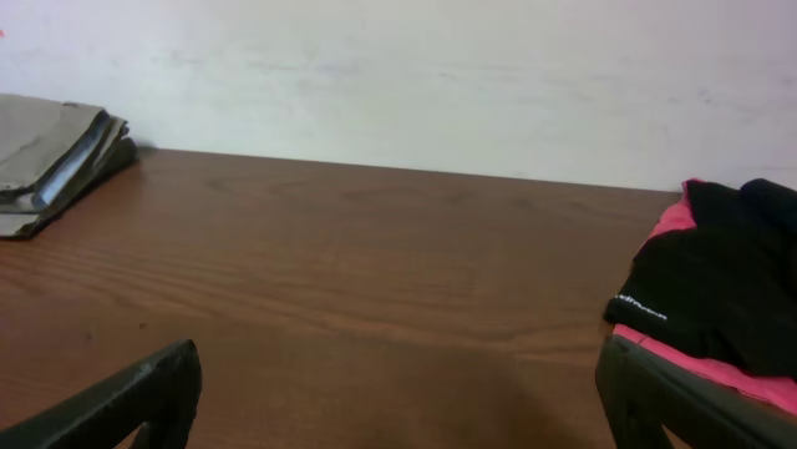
If the gripper moves to the left, does it get farther from the black cloth at (706,297)?
Yes
With fingertips that can travel 17 in in a straight line, would the gripper manage to reach the tiny white logo at (627,298)?
Yes
Would a 4 in advance along the gripper axis leave the fingertips short of the level of the black cloth at (706,297)?
Yes
